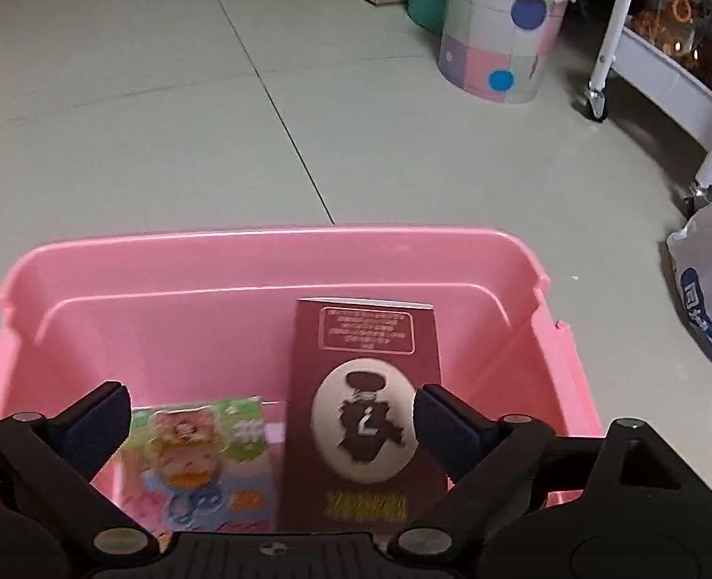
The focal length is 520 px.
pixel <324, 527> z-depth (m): 0.166
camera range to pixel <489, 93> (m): 0.661
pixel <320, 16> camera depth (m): 0.792
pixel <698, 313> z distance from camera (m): 0.437
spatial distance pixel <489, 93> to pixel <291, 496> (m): 0.630
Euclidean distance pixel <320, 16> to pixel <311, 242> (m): 0.694
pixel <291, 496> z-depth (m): 0.171
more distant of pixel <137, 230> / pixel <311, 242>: pixel <137, 230>
